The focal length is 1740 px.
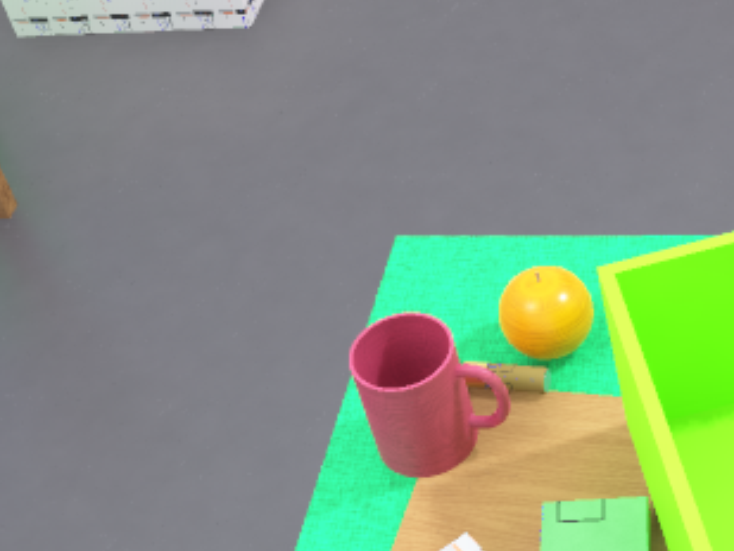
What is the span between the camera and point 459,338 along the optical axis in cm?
147.0

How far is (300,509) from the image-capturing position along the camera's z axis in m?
2.56

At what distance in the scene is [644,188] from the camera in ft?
9.46

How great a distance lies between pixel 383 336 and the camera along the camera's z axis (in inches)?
53.72

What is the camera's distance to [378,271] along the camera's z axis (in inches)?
113.67

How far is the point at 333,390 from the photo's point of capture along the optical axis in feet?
8.91

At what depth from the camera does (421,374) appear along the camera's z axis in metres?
1.40

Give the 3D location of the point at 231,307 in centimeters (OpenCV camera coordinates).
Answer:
(-22.4, 5.3, 290.7)

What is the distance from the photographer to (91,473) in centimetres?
270.8

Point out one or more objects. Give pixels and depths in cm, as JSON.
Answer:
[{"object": "battery", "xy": [514, 378], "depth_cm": 139.4}]

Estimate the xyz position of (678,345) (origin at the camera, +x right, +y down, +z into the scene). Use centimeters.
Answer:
(23.2, 5.2, 129.2)
